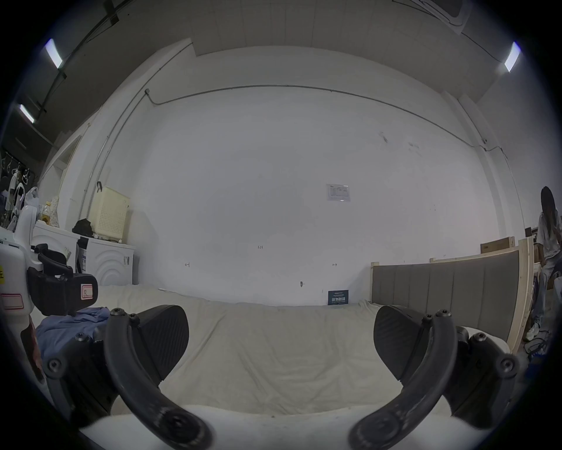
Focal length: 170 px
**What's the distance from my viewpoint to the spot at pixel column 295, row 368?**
around 37 cm

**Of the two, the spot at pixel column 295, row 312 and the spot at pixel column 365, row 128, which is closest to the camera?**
the spot at pixel column 295, row 312

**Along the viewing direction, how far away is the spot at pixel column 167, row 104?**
around 184 cm

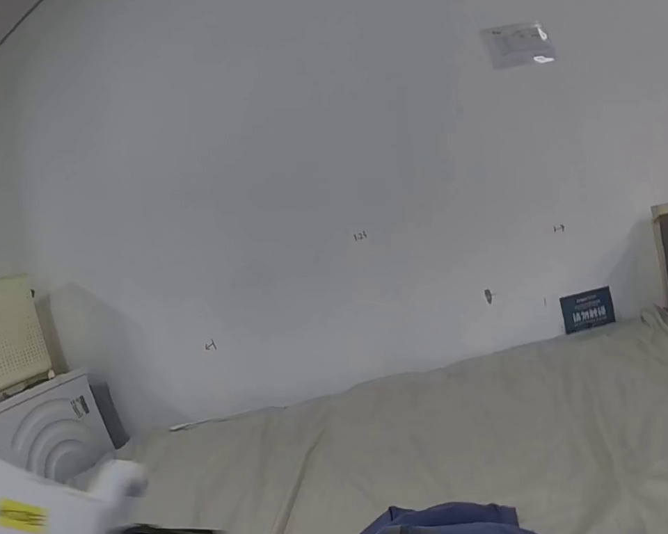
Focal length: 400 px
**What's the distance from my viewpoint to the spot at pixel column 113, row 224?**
around 152 cm

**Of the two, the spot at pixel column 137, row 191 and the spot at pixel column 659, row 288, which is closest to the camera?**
the spot at pixel column 659, row 288

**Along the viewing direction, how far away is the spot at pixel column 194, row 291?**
around 142 cm

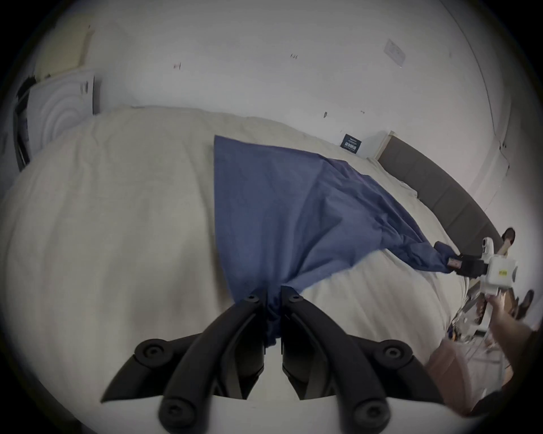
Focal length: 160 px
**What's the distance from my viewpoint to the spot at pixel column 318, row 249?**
around 19 cm

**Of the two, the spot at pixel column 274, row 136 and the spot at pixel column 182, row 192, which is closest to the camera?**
the spot at pixel column 182, row 192

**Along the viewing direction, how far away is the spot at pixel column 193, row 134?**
around 39 cm

